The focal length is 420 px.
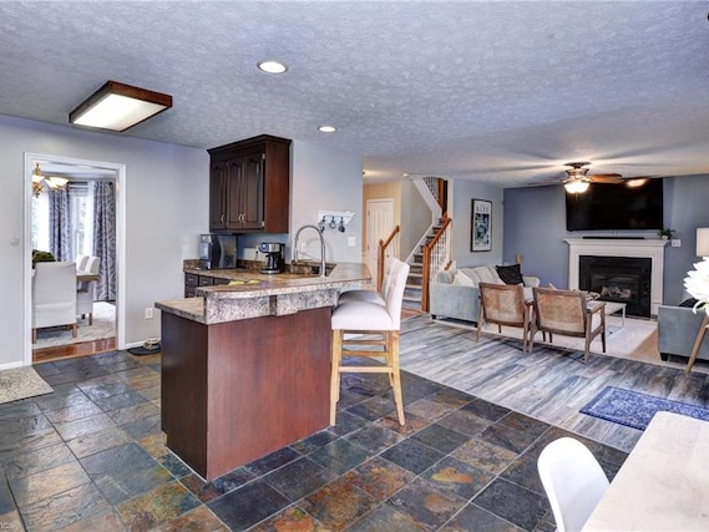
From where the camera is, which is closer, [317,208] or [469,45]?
[469,45]

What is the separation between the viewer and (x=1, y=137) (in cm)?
392

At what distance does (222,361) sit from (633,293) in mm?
7681

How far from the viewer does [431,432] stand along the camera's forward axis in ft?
9.28

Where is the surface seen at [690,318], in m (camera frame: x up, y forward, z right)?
(-0.53, 4.23, 3.43)

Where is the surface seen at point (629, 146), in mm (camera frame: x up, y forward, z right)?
(1327, 4622, 3058)

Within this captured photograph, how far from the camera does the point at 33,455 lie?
253 centimetres

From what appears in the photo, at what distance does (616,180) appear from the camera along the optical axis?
5.44 m

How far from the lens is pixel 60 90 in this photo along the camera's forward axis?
10.3 feet

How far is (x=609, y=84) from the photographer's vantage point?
279cm

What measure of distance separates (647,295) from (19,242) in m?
8.90

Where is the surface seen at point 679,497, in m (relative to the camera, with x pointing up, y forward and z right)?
(-0.49, 0.87, 0.68)

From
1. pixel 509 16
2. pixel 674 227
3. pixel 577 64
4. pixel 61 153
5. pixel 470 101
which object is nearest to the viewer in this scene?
pixel 509 16

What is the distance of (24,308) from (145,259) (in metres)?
1.18

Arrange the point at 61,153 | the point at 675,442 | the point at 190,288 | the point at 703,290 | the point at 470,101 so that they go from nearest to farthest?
the point at 703,290 → the point at 675,442 → the point at 470,101 → the point at 61,153 → the point at 190,288

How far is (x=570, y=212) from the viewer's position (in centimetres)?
798

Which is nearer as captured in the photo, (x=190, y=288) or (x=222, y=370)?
(x=222, y=370)

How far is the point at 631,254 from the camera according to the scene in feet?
24.3

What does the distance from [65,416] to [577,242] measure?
816cm

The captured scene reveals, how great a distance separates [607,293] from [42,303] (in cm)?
883

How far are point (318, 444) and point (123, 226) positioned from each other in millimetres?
3425

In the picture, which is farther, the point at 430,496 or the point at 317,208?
the point at 317,208

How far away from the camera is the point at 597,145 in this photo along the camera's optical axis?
181 inches
